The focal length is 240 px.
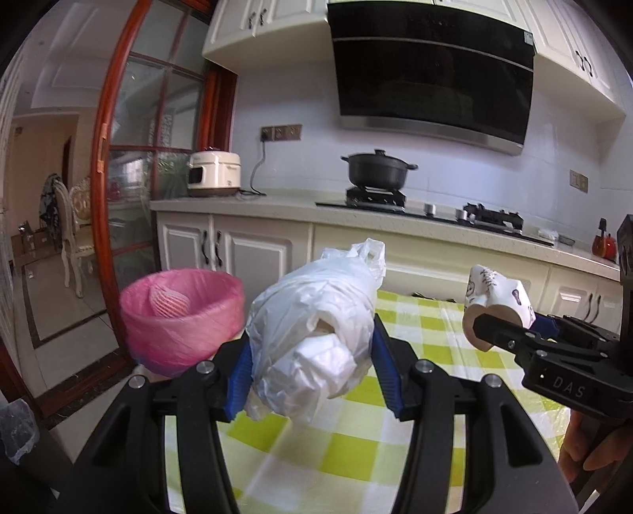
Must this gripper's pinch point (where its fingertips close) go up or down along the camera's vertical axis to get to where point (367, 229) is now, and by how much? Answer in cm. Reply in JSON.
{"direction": "up", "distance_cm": 11.7}

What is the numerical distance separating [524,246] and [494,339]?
558 millimetres

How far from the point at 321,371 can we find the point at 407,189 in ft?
3.780

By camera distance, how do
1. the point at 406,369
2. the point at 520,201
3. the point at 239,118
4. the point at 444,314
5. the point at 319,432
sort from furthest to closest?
the point at 239,118 → the point at 520,201 → the point at 444,314 → the point at 319,432 → the point at 406,369

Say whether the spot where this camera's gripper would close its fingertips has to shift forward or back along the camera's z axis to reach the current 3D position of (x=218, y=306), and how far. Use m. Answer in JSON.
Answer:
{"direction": "forward", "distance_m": 0.224}

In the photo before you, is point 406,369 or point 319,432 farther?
point 319,432

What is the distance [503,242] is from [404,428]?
514 mm

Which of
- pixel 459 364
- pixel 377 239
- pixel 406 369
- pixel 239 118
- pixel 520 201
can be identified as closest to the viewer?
pixel 406 369

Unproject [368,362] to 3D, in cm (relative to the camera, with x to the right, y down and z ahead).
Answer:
(2.5, 4.8, 10.7)

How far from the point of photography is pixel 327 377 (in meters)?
0.086

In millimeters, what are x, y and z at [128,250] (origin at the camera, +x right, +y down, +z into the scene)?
(-927, -46, 948)

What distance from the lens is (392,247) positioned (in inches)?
24.50

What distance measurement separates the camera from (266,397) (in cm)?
9.0

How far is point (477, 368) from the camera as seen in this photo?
322 mm

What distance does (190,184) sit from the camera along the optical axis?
1020 millimetres

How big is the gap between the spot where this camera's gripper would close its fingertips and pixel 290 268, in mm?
626

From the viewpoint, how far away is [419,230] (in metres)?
0.563

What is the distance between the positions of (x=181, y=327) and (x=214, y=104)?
147.6 centimetres

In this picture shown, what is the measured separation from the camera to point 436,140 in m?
0.965

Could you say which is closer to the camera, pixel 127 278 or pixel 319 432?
pixel 319 432

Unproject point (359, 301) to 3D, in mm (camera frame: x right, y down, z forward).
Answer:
(20, 18, 107)

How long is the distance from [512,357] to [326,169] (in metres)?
1.127

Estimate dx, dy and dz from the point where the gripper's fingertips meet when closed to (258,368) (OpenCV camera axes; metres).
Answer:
(-0.024, 0.011, -0.036)

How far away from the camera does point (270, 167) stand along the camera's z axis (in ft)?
4.221

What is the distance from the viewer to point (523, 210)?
0.880 m

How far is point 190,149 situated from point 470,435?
5.176ft
